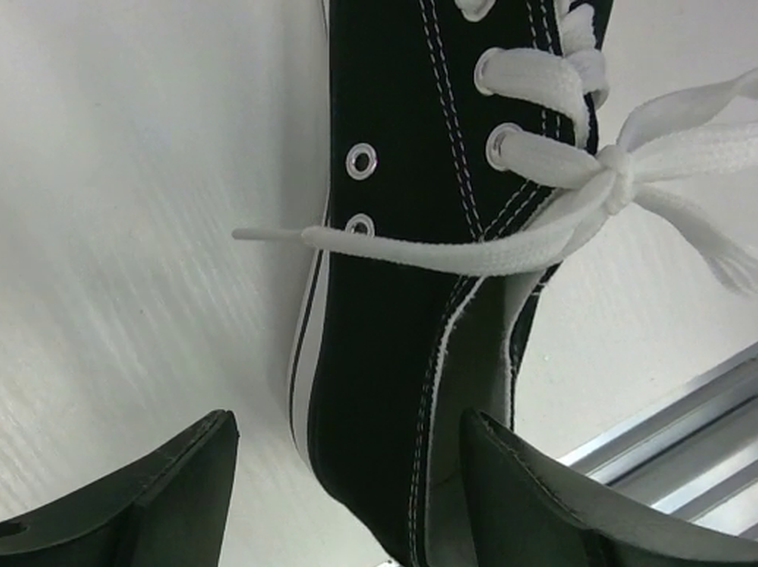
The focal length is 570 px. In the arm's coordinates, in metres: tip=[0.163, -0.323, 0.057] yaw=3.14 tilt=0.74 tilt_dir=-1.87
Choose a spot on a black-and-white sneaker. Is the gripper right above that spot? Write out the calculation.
Black-and-white sneaker: pixel (470, 179)
Where the gripper would land: (340, 419)
Offset right in the image ≈ 0.021 m
Offset up in the image ≈ 0.060 m
Image right, in the arm's axes = (cos(yaw), sin(yaw)) = (cos(3.14), sin(3.14)) = (-1.000, 0.002)
Image up, in the arm's axes = (-sin(yaw), cos(yaw)) = (-0.002, -1.000)
Move = offset right * image right + offset up * image up = 0.021 * (-1.000, 0.002) + 0.060 * (-0.002, -1.000) = (-0.021, -0.060) m
New position = tip + move = (0.163, -0.323) + (-0.021, -0.060) = (0.142, -0.383) m
Length of the move = sqrt((-0.021)^2 + (-0.060)^2) = 0.064 m
Lined up (within 0.02 m)? 0.064 >= 0.02, so no
